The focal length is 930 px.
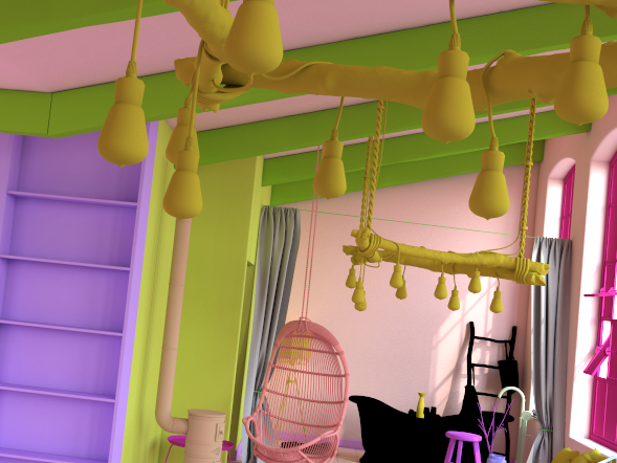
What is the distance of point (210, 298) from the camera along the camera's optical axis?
28.7 ft

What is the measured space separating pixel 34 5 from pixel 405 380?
8.88m

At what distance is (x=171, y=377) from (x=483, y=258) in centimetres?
260

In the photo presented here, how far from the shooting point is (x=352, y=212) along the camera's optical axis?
39.6 feet

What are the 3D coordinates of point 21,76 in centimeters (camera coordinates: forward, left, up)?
(546, 172, 93)

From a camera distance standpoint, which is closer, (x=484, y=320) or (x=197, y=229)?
(x=197, y=229)

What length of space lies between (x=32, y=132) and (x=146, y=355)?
232 cm

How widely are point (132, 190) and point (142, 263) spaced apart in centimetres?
56

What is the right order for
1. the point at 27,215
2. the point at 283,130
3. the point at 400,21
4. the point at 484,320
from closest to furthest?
1. the point at 400,21
2. the point at 27,215
3. the point at 283,130
4. the point at 484,320

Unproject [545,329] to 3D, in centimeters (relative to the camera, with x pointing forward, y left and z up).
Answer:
(1003, -248, -103)

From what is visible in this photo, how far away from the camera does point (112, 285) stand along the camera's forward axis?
680 centimetres

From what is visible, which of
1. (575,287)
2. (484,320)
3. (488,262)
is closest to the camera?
(488,262)

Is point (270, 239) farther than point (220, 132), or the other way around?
point (270, 239)

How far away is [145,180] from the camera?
6663 mm

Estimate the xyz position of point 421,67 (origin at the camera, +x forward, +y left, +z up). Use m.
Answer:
(5.85, -0.70, 1.02)

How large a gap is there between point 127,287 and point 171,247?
4.58ft

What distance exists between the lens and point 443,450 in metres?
10.6

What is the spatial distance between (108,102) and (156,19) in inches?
45.7

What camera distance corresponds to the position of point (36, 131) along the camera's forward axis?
19.2 feet

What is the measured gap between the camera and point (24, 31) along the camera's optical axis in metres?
3.87

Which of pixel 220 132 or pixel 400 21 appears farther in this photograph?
pixel 220 132

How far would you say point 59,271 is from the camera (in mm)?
6804

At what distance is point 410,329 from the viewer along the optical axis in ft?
39.2
